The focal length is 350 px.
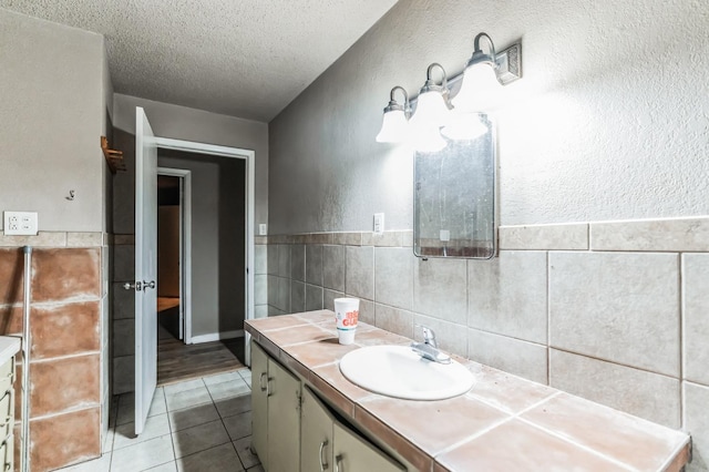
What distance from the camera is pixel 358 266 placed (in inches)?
73.0

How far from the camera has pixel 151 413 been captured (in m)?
2.25

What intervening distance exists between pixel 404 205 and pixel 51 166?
1820mm

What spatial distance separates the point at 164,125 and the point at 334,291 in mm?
2017

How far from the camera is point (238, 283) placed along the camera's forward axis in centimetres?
412

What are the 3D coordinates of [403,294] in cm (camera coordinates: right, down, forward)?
(22, 26, 154)

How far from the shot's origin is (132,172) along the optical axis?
8.61 feet

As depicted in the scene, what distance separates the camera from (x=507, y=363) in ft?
3.66

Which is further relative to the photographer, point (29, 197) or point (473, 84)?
point (29, 197)

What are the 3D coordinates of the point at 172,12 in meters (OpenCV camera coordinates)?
(-0.89, -1.09, 1.69)

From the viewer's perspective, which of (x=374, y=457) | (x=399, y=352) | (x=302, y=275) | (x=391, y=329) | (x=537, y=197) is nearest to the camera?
(x=374, y=457)

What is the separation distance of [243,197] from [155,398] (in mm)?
2311

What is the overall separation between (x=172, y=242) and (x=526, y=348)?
21.5ft

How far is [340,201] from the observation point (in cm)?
206

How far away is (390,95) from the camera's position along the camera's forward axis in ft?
5.16

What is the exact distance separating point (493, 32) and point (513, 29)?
78mm

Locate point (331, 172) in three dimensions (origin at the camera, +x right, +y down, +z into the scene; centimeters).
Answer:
(-14, -40, 217)

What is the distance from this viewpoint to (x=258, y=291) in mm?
3166

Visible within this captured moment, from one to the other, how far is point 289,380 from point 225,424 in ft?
3.82

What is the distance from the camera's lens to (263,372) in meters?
1.58

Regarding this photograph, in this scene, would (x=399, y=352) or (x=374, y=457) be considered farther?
(x=399, y=352)

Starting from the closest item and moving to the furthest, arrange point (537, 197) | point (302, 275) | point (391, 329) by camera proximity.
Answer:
point (537, 197)
point (391, 329)
point (302, 275)

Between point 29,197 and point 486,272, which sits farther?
point 29,197
